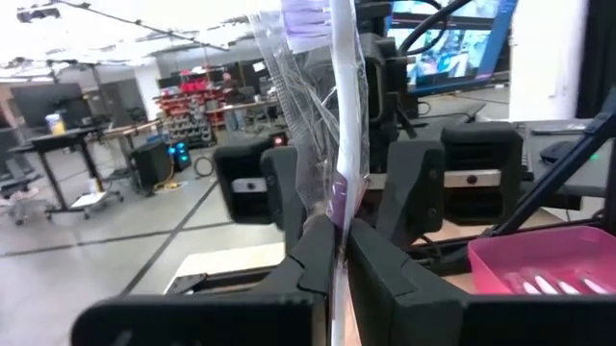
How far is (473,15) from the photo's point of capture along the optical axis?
2.831ft

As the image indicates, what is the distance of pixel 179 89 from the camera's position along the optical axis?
16.586 feet

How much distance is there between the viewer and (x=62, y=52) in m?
4.281

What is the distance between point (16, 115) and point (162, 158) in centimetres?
148.6

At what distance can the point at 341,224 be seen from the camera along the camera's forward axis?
10.0 centimetres

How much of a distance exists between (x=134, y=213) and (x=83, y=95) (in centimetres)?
152.7

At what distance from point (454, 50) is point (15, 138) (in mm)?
4391

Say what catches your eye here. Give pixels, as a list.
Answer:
- wrapped toothbrush [332,144]

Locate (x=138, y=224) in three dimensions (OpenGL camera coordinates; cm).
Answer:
(-173.0, -48.8, -310.4)

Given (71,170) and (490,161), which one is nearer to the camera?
(490,161)

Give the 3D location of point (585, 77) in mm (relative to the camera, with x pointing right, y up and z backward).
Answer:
(3120, 1119, -3498)

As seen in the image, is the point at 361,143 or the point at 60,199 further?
the point at 60,199

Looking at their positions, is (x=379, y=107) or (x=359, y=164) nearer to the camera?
(x=359, y=164)

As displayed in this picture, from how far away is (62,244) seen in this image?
9.475ft

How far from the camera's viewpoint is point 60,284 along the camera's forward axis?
2255 mm

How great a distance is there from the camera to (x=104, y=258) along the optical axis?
2541mm

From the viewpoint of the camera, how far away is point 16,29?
4004 millimetres

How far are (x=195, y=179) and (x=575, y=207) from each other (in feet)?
13.803
